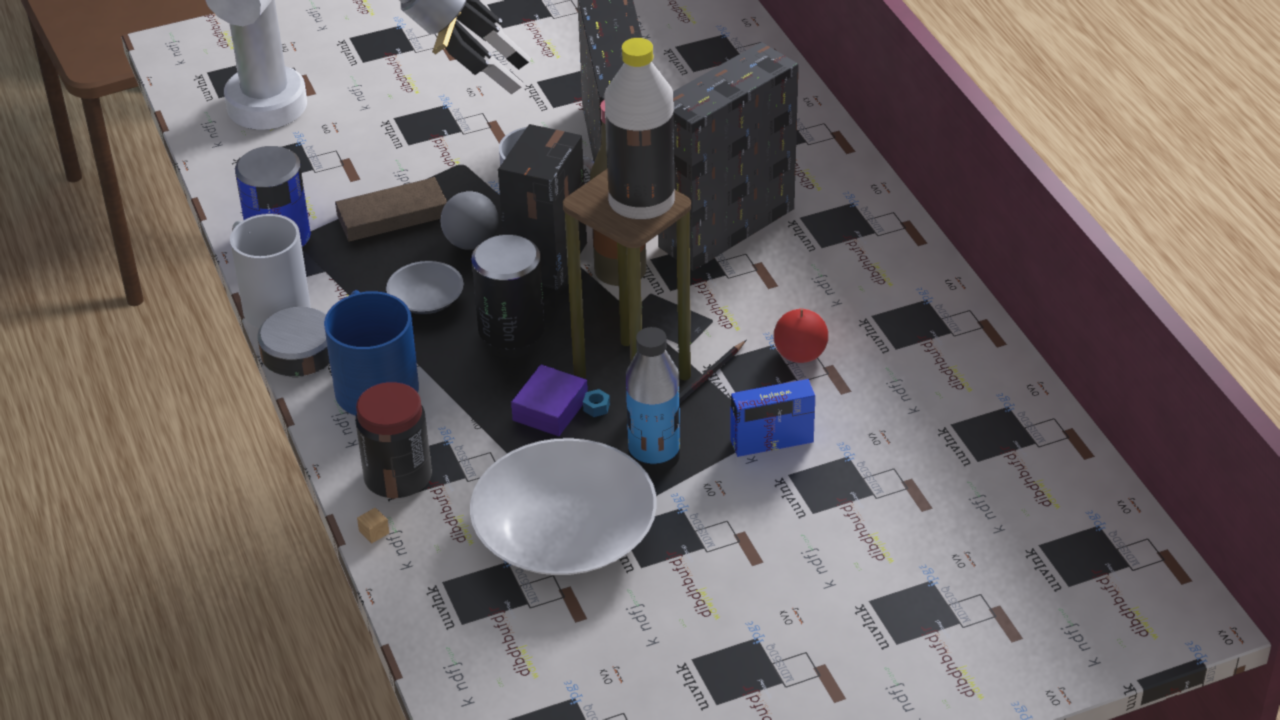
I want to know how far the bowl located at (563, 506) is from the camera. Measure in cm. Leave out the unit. 239
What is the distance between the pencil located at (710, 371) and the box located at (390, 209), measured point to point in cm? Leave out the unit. 46
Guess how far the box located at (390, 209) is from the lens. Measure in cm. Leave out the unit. 272
